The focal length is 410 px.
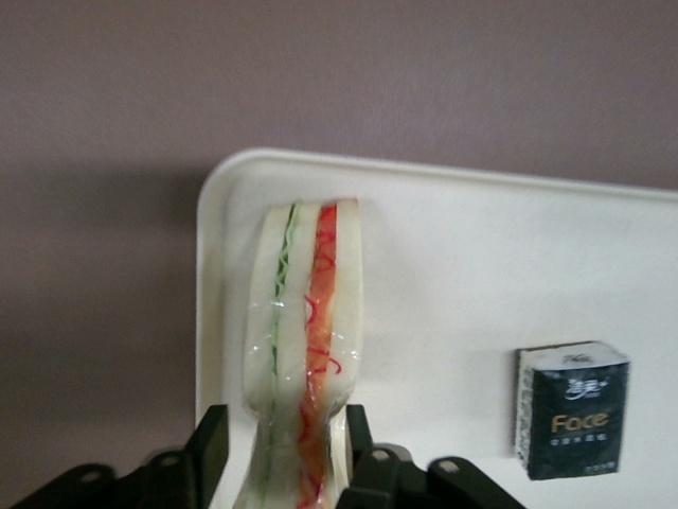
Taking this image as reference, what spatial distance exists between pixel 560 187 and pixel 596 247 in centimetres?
4.2

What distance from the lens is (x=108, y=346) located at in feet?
0.760

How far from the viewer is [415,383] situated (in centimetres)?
24.3

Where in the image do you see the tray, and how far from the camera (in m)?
(445, 308), 0.233 m

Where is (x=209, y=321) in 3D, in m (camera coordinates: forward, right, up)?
(0.228, -0.074, -0.034)

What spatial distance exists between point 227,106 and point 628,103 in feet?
0.678

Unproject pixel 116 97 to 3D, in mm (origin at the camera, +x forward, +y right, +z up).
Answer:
(201, -111, 80)

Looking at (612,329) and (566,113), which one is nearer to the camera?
(566,113)

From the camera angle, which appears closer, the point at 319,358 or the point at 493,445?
the point at 319,358

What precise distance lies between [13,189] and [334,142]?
0.544 ft

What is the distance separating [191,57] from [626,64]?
0.715ft

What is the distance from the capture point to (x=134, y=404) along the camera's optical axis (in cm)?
24.1

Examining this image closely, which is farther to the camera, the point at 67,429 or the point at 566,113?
the point at 67,429

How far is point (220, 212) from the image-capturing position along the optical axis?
21.3 cm

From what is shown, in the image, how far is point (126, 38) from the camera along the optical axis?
195mm

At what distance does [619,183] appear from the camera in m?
0.222

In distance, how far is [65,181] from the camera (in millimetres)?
209

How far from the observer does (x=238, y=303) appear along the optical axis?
8.86 inches
